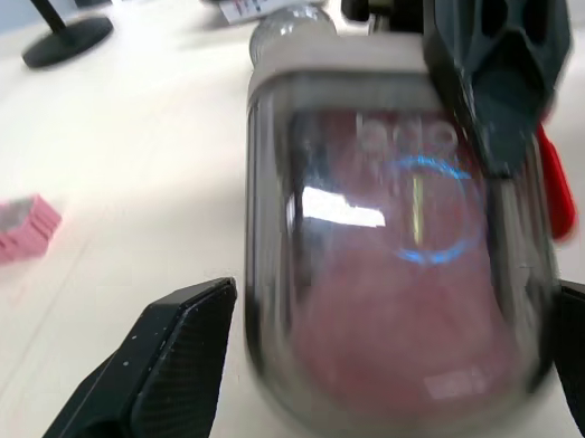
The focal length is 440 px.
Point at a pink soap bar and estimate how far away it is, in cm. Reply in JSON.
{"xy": [22, 224], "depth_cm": 23.4}
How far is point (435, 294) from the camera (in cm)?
8.6
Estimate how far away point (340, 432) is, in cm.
8.6
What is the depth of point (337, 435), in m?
0.09
